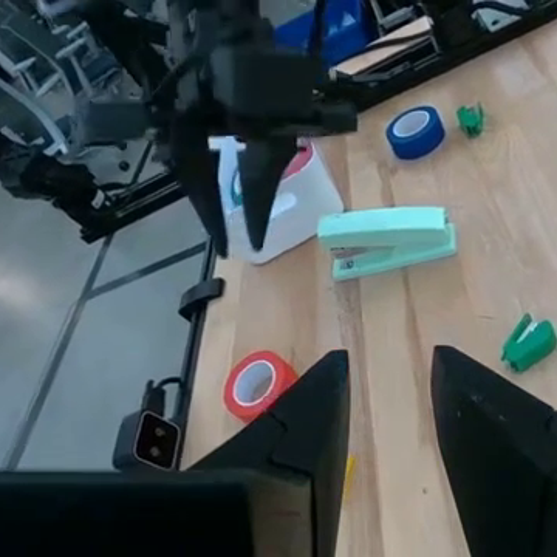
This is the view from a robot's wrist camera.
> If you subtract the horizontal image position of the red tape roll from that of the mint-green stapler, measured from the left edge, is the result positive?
yes
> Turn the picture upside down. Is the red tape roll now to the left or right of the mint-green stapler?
right
